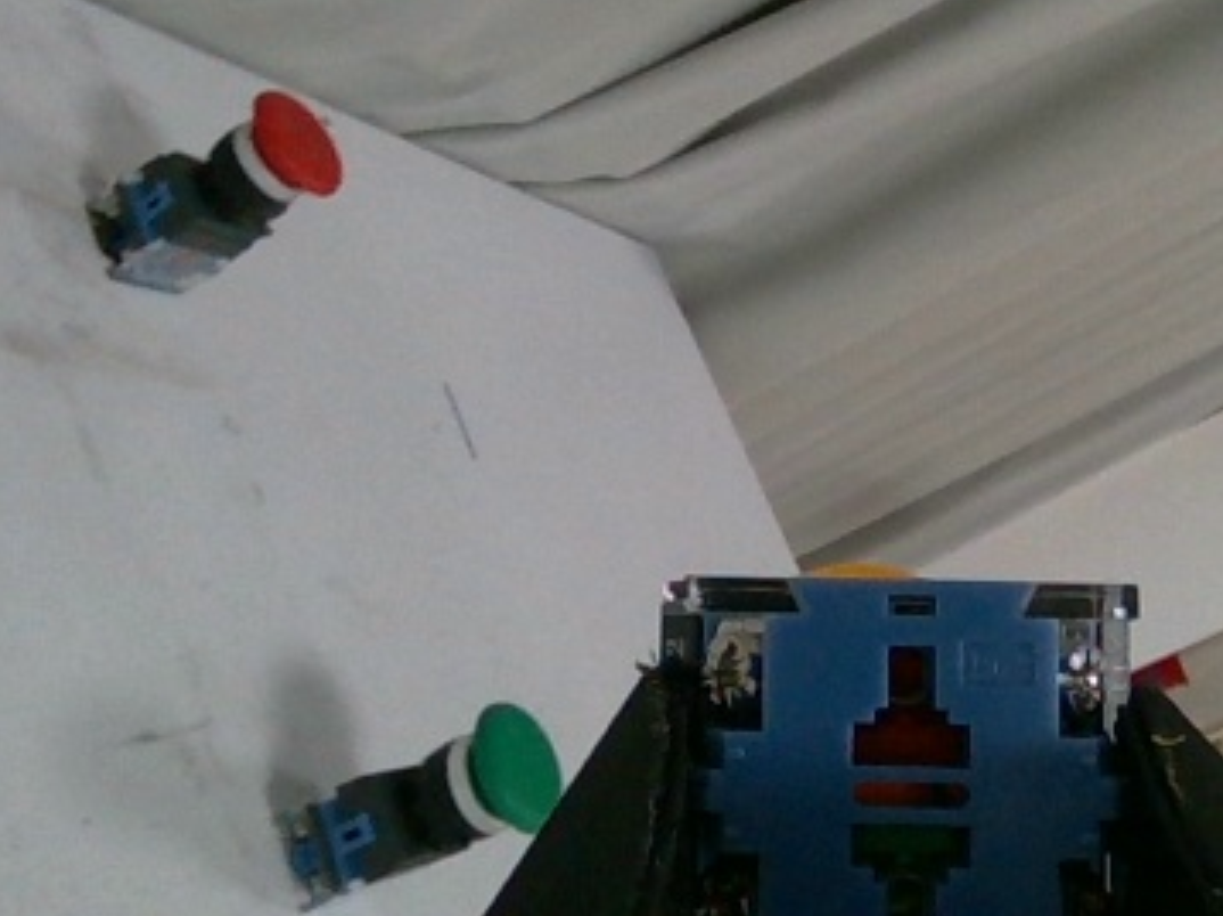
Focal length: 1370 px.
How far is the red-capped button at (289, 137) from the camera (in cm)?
43.7
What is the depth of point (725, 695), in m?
0.093
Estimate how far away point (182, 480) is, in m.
0.432
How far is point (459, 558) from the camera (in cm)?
57.0
